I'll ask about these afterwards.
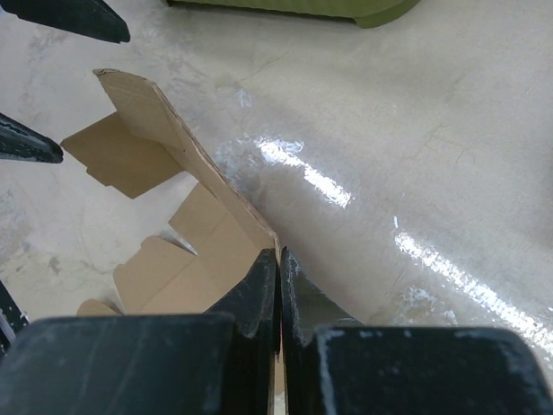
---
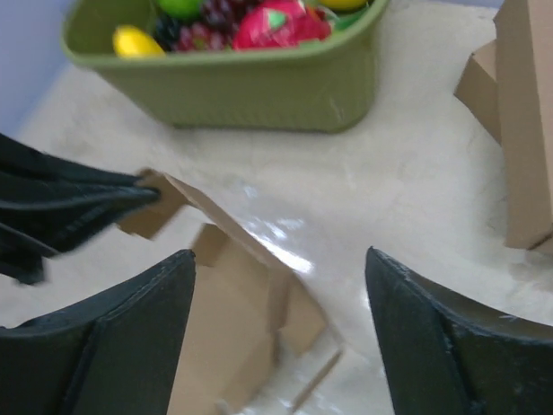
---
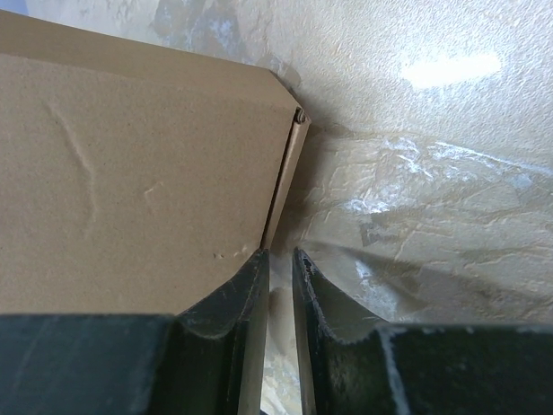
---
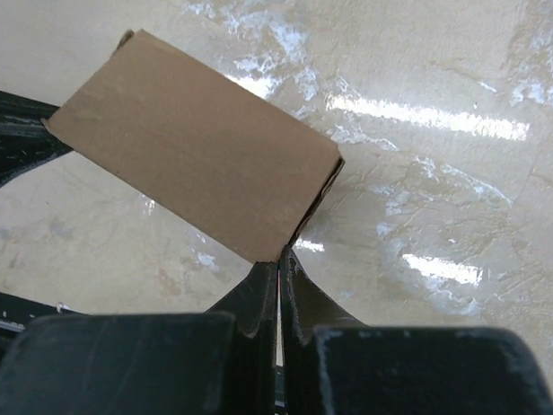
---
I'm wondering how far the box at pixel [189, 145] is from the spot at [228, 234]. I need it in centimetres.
4.0 cm.

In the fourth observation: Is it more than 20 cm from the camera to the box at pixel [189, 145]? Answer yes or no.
No.

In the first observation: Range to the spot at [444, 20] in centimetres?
29.4 cm.

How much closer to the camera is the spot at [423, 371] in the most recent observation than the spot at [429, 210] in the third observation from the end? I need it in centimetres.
35.6 cm.

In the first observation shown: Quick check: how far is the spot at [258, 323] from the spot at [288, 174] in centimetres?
25.3 cm.

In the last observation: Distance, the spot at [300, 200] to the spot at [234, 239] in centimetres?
3.1 cm.

